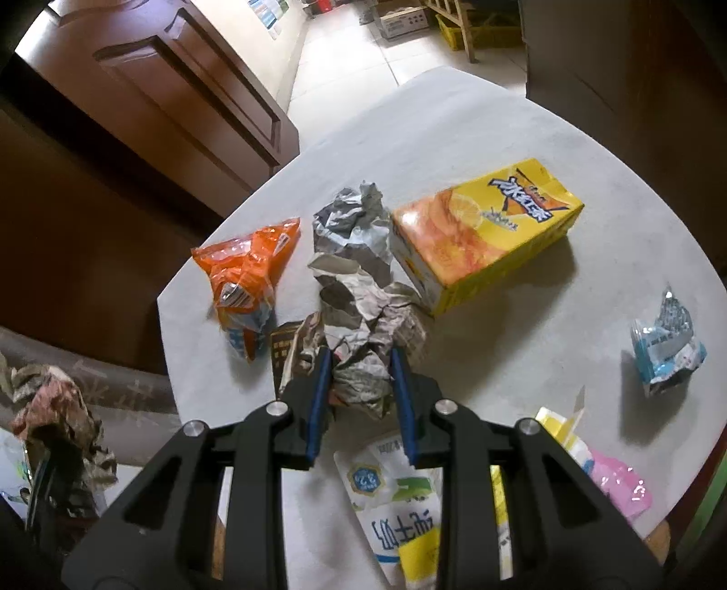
Question: Quick one: depth of the orange snack wrapper? Use a full sentence. Write None for anything that's not in the picture.
Answer: The orange snack wrapper appears at a camera distance of 21.2 cm.

Question: Find the table and give the pixel. Write None for anything that's not in the picture.
Answer: (500,127)

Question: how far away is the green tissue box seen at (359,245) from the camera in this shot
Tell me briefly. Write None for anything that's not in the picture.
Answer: None

Question: Locate a yellow juice carton and estimate the distance from the camera (cm). Write None for anything that's not in the picture.
Answer: (486,232), 14.1 cm

Question: how far between the white milk pouch seen at (400,495) and pixel (346,98)
Use a full sentence. Write None for anything that's not in the picture.
Answer: The white milk pouch seen at (400,495) and pixel (346,98) sit about 143.5 cm from each other.

